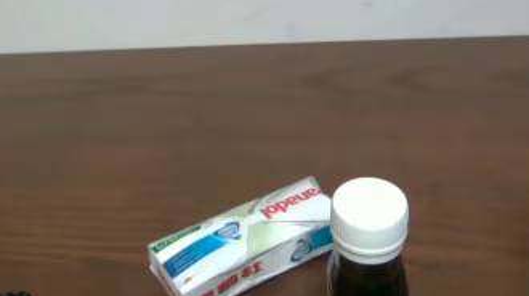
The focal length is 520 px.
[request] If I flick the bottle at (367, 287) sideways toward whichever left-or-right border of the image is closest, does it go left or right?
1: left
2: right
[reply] 2
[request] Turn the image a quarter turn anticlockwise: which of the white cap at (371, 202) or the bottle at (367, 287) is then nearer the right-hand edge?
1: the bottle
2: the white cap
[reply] 1
